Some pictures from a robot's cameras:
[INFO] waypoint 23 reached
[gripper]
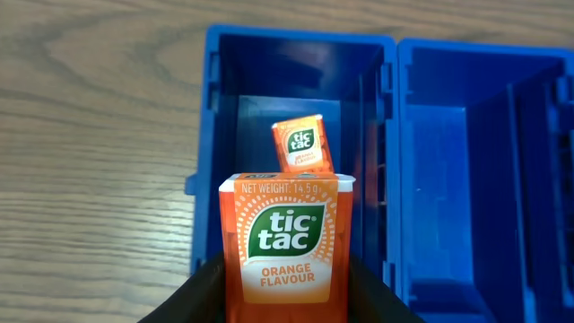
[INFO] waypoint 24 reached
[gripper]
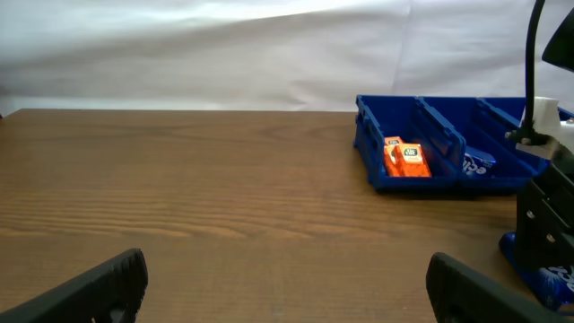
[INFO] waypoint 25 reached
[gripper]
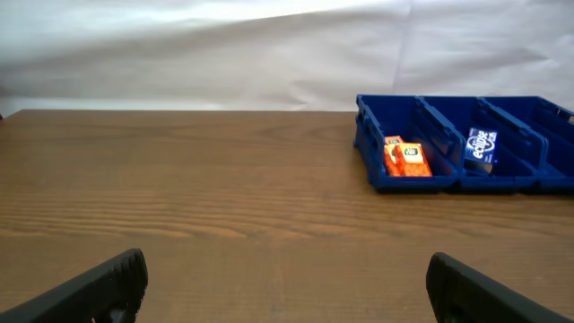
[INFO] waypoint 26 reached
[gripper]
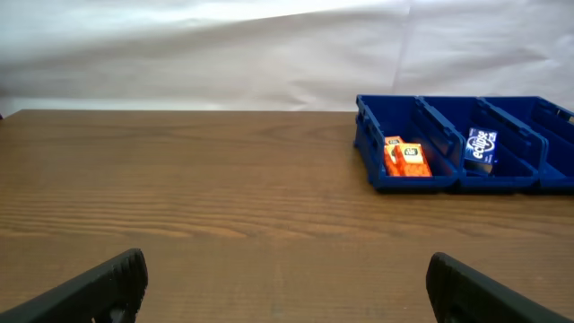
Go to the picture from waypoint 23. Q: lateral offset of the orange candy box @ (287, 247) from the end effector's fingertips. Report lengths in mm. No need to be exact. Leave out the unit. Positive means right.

2

